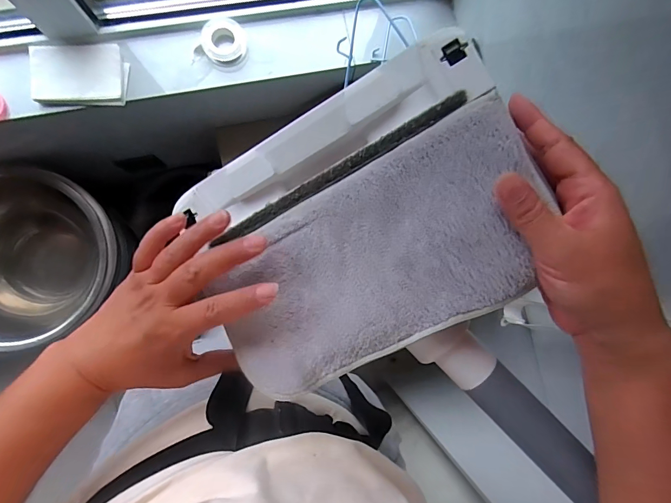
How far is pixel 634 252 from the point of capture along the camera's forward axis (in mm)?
203

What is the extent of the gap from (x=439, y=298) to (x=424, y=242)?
0.037 meters

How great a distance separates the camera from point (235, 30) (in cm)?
63.7

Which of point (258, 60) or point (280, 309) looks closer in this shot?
point (280, 309)

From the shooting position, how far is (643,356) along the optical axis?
8.05 inches

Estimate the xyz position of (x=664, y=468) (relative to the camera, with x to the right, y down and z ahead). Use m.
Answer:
(0.176, 0.116, 0.199)

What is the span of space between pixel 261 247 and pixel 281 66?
0.529 meters

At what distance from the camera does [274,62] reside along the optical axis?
662 mm

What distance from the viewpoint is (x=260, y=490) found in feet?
0.757

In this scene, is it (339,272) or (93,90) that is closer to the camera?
(339,272)

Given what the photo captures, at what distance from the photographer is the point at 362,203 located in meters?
0.252

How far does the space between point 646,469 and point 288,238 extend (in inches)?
9.84

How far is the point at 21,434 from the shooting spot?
0.240 m

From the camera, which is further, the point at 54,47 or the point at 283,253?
the point at 54,47

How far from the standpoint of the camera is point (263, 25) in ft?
2.137

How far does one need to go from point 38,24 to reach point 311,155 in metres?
0.595

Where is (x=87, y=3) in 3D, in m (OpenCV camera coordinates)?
(-0.380, -0.382, 0.596)

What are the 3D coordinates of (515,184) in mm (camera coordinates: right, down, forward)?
(104, -39, 216)

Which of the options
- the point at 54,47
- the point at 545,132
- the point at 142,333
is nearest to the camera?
the point at 545,132

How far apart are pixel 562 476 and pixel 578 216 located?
189 millimetres

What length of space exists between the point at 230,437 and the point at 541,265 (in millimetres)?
244

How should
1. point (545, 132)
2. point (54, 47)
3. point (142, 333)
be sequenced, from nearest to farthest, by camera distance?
point (545, 132)
point (142, 333)
point (54, 47)

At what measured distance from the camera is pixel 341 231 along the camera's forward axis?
257 mm
